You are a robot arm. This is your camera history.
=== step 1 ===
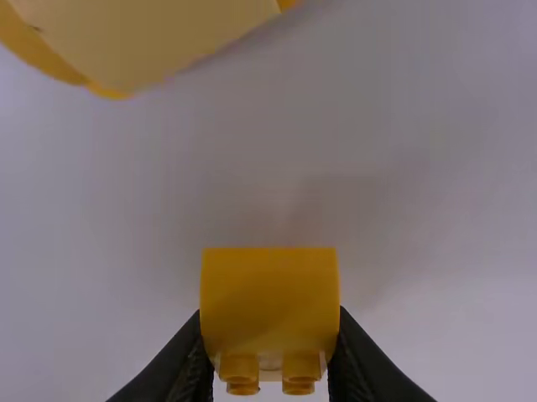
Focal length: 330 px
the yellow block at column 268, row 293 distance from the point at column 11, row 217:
9.2 cm
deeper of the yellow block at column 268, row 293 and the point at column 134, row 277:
the point at column 134, row 277
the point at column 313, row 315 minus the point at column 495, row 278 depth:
-4.5 cm
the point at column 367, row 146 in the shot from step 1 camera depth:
9.4 cm
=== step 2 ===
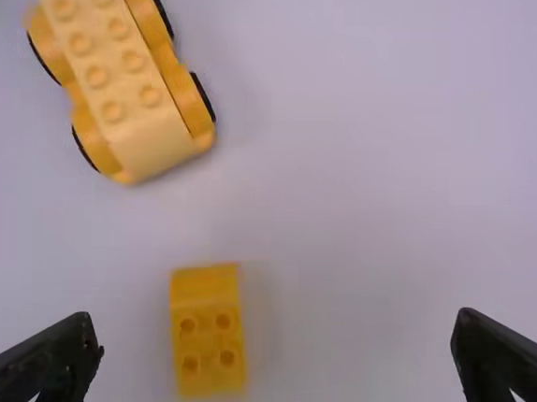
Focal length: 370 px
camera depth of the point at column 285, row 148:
19.3 cm
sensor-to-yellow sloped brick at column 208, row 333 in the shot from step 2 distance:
16.1 cm
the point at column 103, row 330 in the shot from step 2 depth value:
18.0 cm
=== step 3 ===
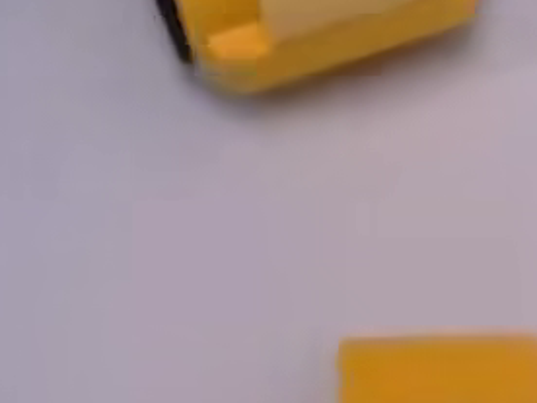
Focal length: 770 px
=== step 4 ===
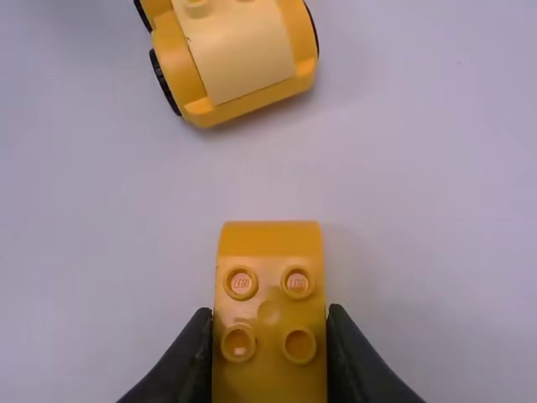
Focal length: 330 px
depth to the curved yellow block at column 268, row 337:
9.0 cm
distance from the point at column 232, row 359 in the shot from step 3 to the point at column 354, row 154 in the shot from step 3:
4.4 cm
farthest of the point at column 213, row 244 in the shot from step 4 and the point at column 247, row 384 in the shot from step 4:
the point at column 213, row 244 in the shot from step 4
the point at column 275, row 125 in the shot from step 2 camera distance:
19.4 cm
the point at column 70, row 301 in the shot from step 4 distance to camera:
11.9 cm
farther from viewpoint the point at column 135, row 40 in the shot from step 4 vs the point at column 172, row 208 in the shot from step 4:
the point at column 135, row 40 in the shot from step 4
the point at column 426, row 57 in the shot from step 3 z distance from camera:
15.2 cm
